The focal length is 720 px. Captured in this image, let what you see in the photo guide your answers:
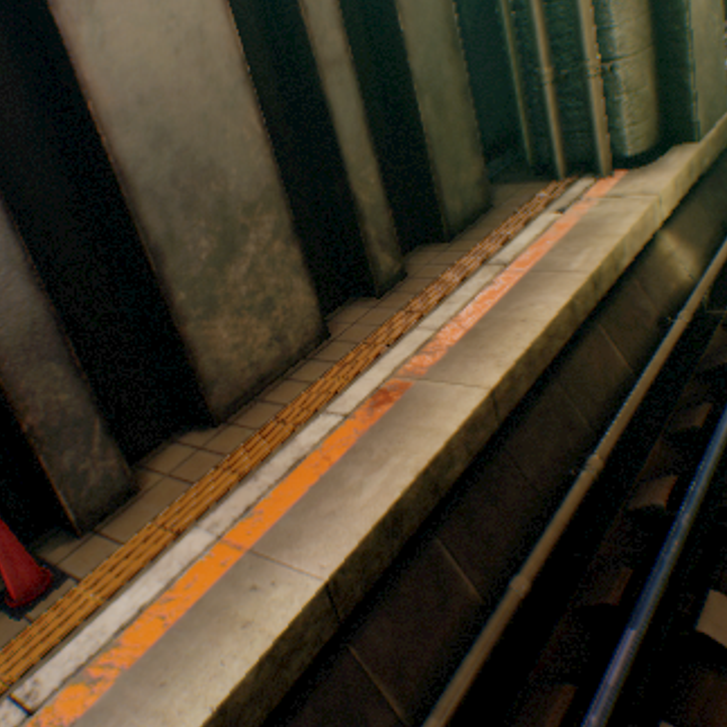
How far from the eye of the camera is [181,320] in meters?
5.43

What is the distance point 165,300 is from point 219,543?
1.87m

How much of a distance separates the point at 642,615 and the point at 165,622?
2.75m

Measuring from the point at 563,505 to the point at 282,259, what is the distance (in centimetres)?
301

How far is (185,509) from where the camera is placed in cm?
491

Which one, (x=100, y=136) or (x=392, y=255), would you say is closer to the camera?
(x=100, y=136)

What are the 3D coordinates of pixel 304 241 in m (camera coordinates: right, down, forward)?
(-0.59, -1.20, 6.93)

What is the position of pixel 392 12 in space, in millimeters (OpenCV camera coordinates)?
(277, -3596, 7172)

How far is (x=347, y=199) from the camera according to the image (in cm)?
690

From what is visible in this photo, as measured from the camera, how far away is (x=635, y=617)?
14.5 ft

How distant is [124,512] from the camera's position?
5086mm

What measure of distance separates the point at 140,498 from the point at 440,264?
161 inches

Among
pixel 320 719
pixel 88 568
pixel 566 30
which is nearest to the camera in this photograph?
pixel 320 719

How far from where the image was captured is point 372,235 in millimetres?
7162

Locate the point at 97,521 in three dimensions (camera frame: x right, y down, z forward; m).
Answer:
(-1.88, 1.09, 5.02)

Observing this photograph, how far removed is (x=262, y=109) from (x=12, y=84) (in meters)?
2.31

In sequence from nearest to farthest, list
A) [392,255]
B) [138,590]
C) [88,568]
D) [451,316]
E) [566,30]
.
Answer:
1. [138,590]
2. [88,568]
3. [451,316]
4. [392,255]
5. [566,30]

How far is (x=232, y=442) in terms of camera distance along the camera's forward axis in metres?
5.56

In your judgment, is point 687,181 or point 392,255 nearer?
point 392,255

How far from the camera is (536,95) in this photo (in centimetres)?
918

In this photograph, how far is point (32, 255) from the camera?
4.43 meters

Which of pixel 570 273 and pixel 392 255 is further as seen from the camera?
pixel 392 255

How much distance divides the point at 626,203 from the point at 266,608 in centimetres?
608
